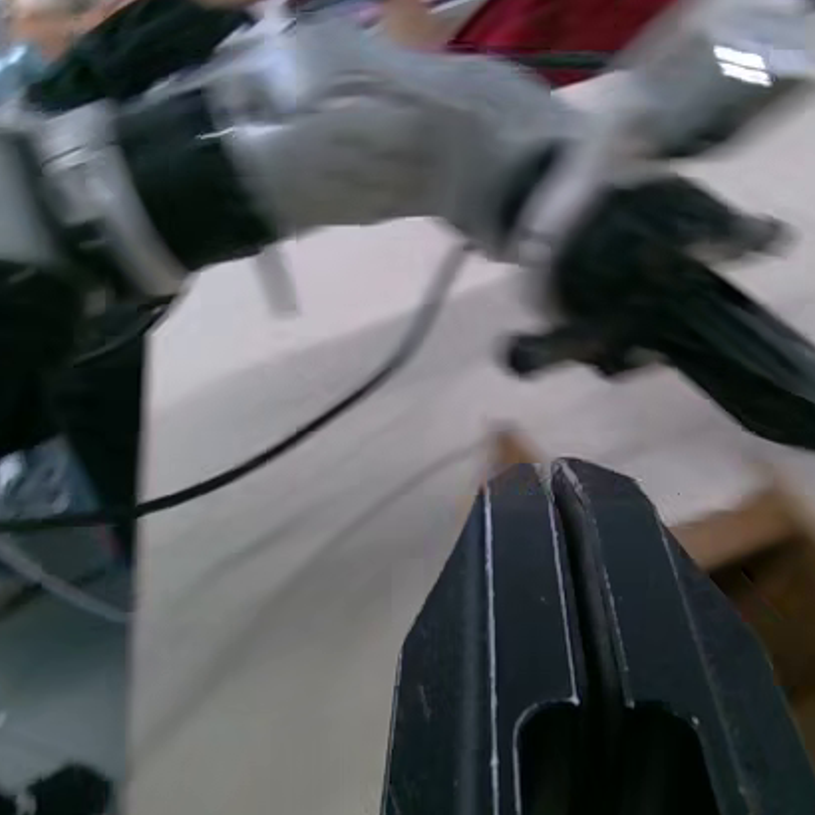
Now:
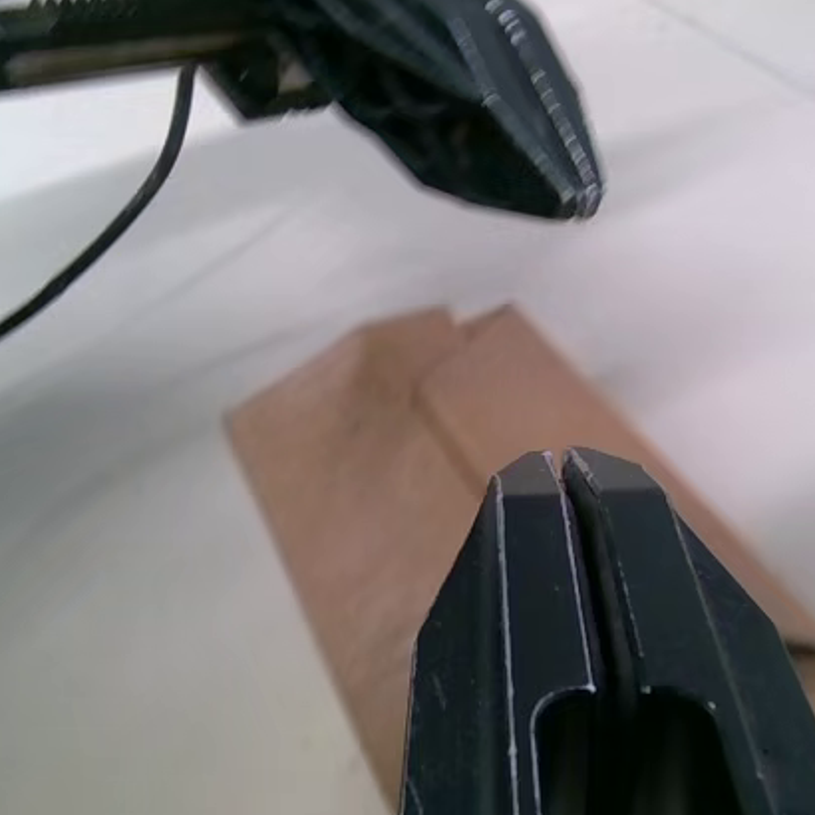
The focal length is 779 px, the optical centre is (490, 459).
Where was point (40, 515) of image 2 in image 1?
[266, 674]
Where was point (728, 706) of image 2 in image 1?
on the gripper
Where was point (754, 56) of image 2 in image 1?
out of view
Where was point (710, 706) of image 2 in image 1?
on the gripper
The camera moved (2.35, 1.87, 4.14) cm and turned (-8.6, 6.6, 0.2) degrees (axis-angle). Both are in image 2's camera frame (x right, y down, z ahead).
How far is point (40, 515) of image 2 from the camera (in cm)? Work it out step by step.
In image 1: (266, 674)
Lens distortion: small
Corrected for the turn = (266, 674) rotated by (8.6, -6.6, -0.2) degrees = (174, 559)
Disparity in x = 174 − 40 = 134 px
Pixels from centre = 174 − 490 = -316 px
Depth = (focal length × move right − pixels from centre × move ahead) ÷ disparity = (779 × 2.35 − (-316) × 4.14) ÷ 134 = (1830.65 − (-1308.24)) ÷ 134 = 3138.89 ÷ 134 = 23.4 cm
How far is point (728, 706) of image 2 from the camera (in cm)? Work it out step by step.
In image 1: it moves with the camera, so can't triangulate
Depth ≈ 5.9 cm
